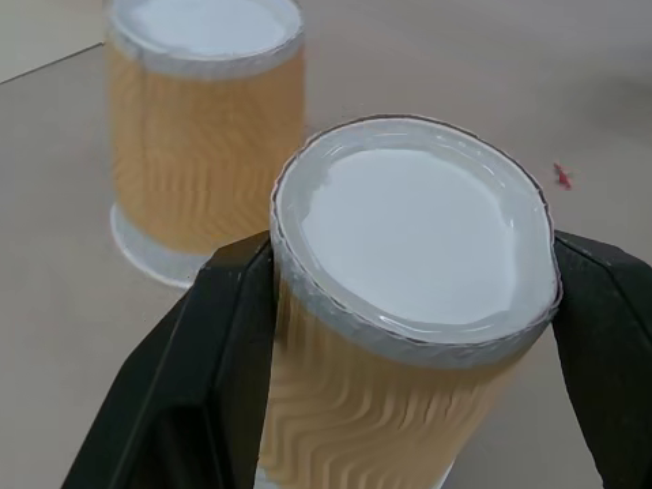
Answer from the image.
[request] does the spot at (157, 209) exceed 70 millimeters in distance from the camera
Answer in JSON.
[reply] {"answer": true}
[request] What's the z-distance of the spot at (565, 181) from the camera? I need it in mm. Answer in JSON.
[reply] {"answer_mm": 251}
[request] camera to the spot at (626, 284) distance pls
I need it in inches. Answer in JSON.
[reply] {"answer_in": 2.9}
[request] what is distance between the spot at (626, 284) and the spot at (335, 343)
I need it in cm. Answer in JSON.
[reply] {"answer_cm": 4.4}
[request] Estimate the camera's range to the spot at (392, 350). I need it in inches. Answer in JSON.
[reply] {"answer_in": 3.2}
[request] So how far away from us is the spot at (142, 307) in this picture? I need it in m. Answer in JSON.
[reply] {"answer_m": 0.184}
